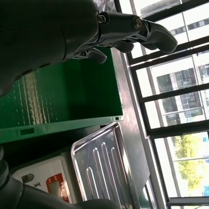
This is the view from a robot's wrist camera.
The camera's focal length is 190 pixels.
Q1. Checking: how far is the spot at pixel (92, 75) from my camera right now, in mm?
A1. 555 mm

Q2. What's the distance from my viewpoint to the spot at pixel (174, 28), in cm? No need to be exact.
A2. 290 cm

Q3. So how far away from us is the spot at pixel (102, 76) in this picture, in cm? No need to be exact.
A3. 54 cm

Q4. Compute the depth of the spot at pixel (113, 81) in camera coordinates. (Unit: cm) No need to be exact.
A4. 52 cm

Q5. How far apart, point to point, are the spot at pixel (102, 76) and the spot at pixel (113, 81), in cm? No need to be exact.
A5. 4 cm

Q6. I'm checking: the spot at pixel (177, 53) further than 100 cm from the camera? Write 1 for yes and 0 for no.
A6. 1

